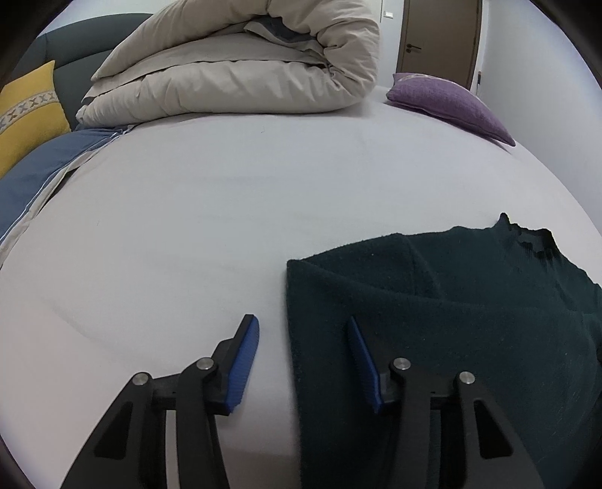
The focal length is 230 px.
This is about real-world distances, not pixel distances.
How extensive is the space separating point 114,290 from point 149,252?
41 millimetres

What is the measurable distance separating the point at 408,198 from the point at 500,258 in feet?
0.35

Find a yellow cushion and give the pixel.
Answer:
(26, 113)

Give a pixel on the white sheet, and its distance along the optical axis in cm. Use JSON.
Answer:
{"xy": [226, 207], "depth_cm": 18.0}

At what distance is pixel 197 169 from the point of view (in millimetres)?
227

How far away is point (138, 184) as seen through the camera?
0.22 meters

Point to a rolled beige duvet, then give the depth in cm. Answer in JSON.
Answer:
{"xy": [233, 68], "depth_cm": 32.0}

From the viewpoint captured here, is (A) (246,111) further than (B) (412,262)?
Yes

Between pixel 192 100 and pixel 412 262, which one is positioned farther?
pixel 192 100

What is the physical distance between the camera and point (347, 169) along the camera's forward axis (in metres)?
0.23

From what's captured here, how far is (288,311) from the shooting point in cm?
12.0

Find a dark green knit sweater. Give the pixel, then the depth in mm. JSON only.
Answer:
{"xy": [452, 320], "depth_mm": 115}

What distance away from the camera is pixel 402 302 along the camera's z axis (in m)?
0.12

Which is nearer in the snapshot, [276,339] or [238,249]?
[276,339]

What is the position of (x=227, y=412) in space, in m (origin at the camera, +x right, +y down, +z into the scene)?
(-0.025, 0.051, 0.062)

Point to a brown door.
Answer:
[440, 38]

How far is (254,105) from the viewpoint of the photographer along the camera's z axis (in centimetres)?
35.1

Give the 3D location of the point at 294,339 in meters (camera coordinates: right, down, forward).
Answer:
(-0.004, 0.040, 0.111)

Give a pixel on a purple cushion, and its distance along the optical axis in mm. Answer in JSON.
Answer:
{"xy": [448, 102], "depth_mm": 424}

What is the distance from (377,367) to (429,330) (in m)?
0.06

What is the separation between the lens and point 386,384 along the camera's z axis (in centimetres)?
6.9

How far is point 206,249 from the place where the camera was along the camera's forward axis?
15.1cm

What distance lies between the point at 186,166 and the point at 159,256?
141 millimetres
